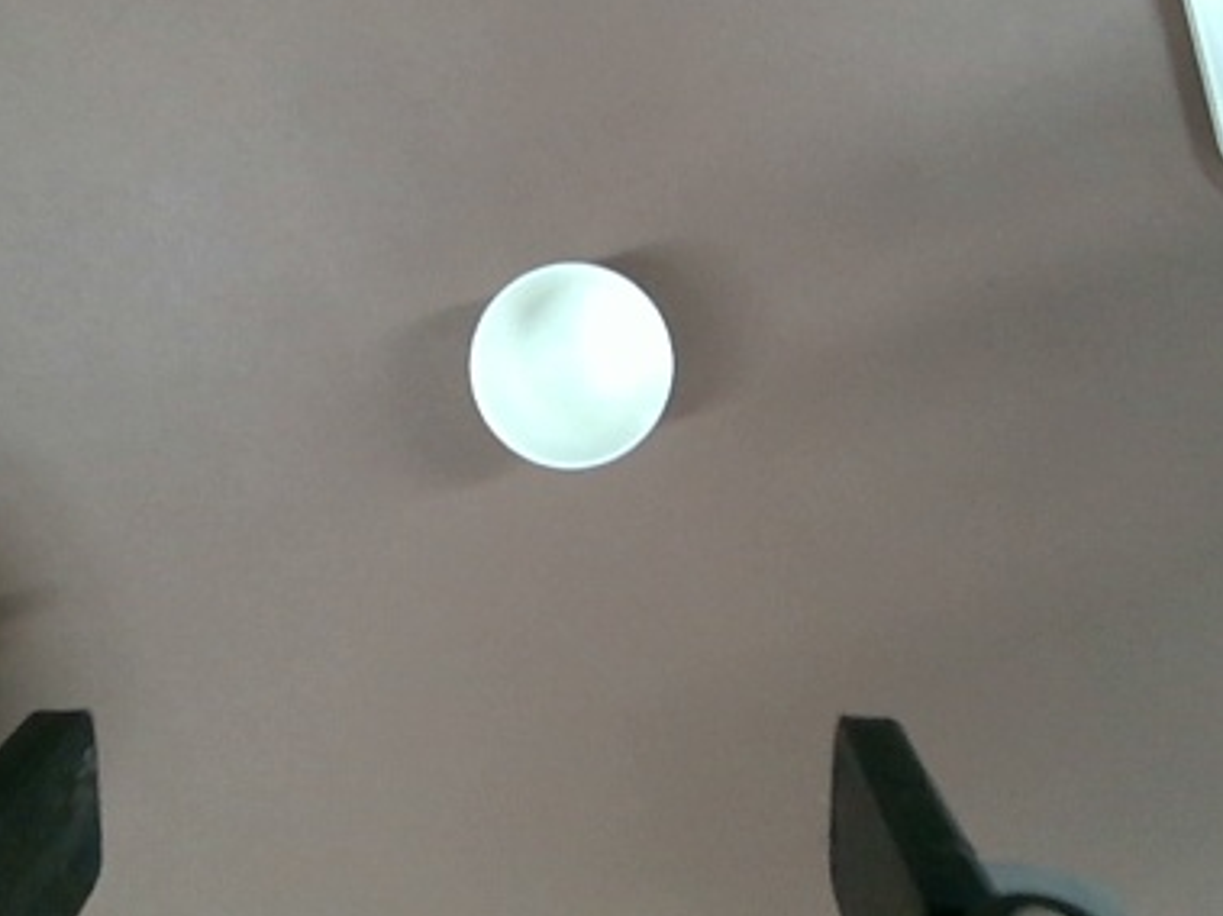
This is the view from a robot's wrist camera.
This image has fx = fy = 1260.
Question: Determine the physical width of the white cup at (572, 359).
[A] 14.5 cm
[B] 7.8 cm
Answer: [B] 7.8 cm

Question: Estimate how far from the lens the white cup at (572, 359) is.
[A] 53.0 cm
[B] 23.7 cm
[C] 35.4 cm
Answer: [A] 53.0 cm

